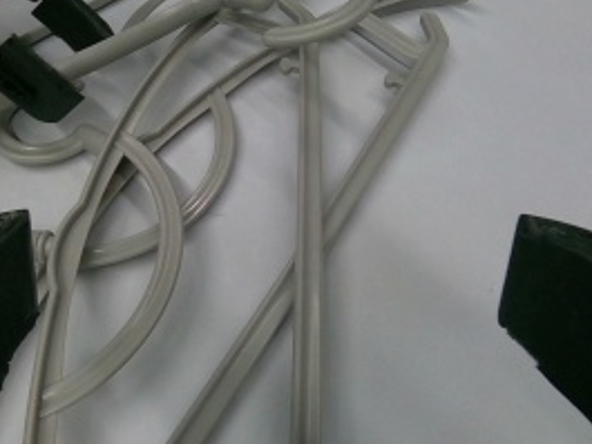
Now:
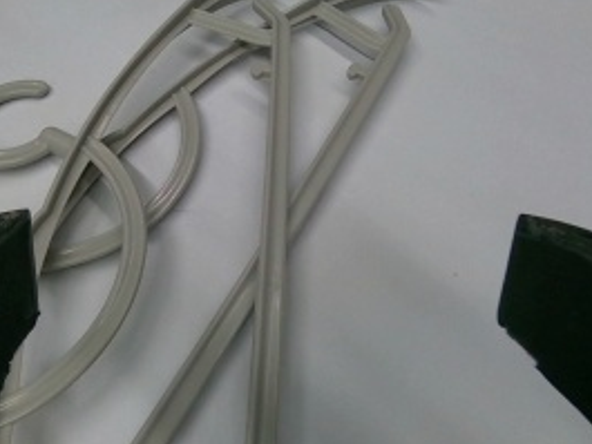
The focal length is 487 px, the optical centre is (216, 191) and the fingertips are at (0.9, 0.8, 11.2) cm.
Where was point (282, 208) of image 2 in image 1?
[317, 212]
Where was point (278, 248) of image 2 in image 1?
[314, 252]
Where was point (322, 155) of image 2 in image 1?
[359, 163]
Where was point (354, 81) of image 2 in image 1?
[390, 89]
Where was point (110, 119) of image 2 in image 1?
[145, 117]
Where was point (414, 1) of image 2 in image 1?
[452, 10]
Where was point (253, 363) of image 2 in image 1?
[294, 363]
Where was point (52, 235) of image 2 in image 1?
[88, 233]
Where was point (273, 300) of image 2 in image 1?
[312, 302]
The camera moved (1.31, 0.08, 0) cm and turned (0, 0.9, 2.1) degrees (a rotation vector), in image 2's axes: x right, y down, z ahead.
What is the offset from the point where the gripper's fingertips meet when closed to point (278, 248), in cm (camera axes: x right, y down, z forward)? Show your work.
In image 1: (314, 252)
Lens distortion: small
Without the rotation = (314, 252) rotated by (0, -0.9, -2.1) degrees = (308, 248)
Disparity in x = 308 - 278 = 30 px
Pixels from centre = 308 - 216 = 92 px
Depth = (focal length × move right - pixels from centre × move ahead) / disparity = (487 × 1.31 - 92 × 0) / 30 = (637.97 - 0) / 30 = 637.97 / 30 = 21.3 cm
Right of the camera = (x - centre x) × depth / focal length = (278 - 216) × 21.3 / 487 = 2.7 cm
Down from the camera = (y - centre y) × depth / focal length = (248 - 191) × 21.3 / 487 = 2.5 cm
From the fingertips = (right, down, depth) - fingertips = (2.7, 2.5, 21.3) - (0.9, 0.8, 11.2) = (1.8, 1.7, 10.1) cm
Between the fingers? no
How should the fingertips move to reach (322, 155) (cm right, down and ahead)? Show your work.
In image 1: (359, 163)
Lens distortion: small
Without the rotation = (359, 163) rotated by (0, -0.9, -2.1) degrees = (350, 158)
Disparity in x = 350 - 322 = 28 px
Pixels from centre = 350 - 216 = 134 px
Depth = (focal length × move right - pixels from centre × move ahead) / disparity = (487 × 1.31 - 134 × 0) / 28 = (637.97 - 0) / 28 = 637.97 / 28 = 22.8 cm
Right of the camera = (x - centre x) × depth / focal length = (322 - 216) × 22.8 / 487 = 5.0 cm
Down from the camera = (y - centre y) × depth / focal length = (155 - 191) × 22.8 / 487 = -1.7 cm
From the fingertips = (right, down, depth) - fingertips = (5.0, -1.7, 22.8) - (0.9, 0.8, 11.2) = (4.1, -2.5, 11.6) cm
Between the fingers? no
